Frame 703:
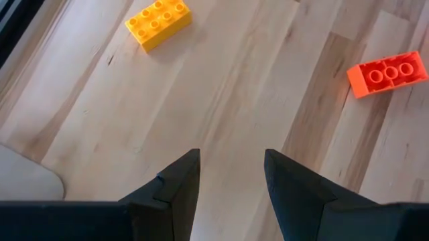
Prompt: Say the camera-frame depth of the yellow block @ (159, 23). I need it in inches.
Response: Around 8.9 in.

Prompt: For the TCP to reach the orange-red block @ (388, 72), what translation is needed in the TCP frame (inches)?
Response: 6.5 in right, 1.1 in up and 5.0 in forward to get there.

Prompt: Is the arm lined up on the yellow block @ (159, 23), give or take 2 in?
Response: No

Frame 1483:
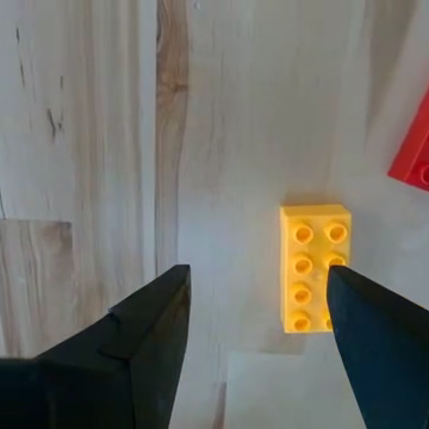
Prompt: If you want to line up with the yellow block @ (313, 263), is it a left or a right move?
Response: Right for the yellow block @ (313, 263).

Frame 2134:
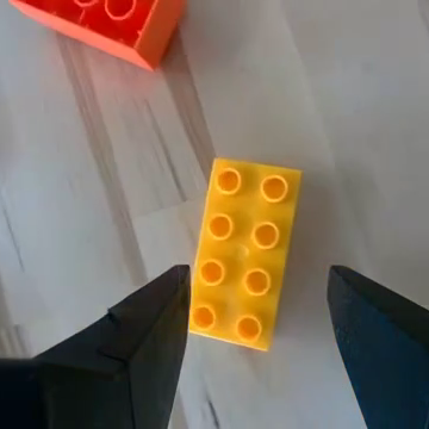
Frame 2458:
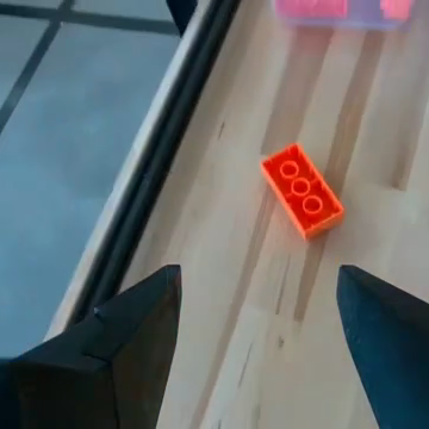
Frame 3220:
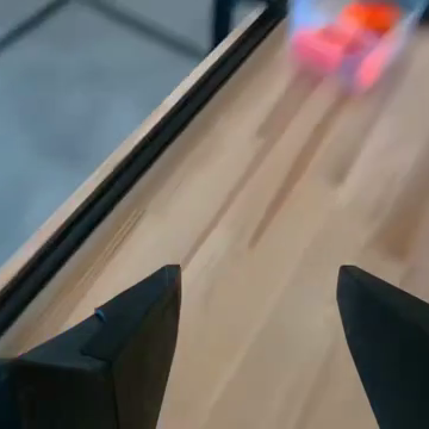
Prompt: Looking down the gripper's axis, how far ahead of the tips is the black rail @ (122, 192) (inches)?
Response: Around 11.2 in forward.

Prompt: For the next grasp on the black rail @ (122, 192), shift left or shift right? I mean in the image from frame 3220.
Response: Easy: left.

